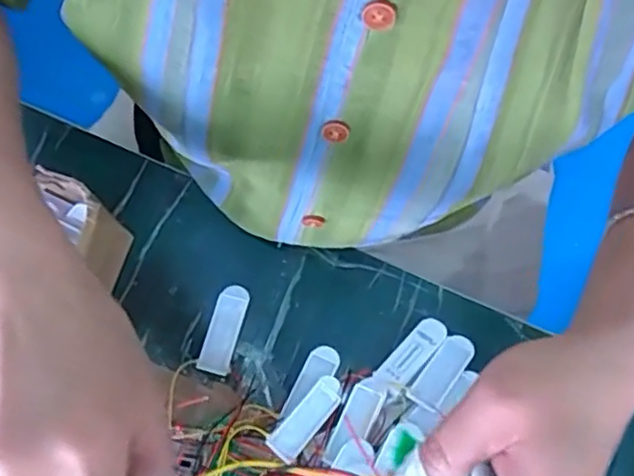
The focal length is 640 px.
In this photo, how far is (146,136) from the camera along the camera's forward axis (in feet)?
1.670

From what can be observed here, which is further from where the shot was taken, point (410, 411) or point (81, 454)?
point (410, 411)

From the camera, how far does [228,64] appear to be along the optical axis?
26.6 cm

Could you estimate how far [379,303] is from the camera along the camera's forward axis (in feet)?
1.413

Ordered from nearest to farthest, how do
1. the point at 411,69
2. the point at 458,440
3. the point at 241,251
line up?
the point at 458,440
the point at 411,69
the point at 241,251

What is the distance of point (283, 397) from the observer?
16.19 inches

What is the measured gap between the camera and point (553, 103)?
26.7 centimetres

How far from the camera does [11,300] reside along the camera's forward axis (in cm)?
22.9

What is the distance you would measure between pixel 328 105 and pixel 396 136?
0.034m

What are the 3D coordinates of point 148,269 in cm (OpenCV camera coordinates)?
(-11.5, 2.1, 43.5)

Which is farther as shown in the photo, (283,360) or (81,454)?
(283,360)

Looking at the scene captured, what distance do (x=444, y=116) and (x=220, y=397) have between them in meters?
0.237

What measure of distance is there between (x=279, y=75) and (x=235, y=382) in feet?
0.720

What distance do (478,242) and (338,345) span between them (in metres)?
0.177

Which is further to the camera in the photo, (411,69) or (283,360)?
(283,360)

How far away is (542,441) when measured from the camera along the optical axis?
0.219 m

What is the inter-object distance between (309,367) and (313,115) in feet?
0.622

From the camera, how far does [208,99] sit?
0.277m

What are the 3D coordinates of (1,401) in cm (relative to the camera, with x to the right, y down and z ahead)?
(-10.3, 5.3, 20.9)

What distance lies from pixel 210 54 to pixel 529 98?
5.27 inches

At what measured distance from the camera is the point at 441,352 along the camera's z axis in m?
0.408

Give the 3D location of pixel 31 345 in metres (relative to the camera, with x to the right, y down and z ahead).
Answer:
(-0.099, 0.037, 0.220)

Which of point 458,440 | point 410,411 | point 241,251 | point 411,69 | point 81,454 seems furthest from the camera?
point 241,251
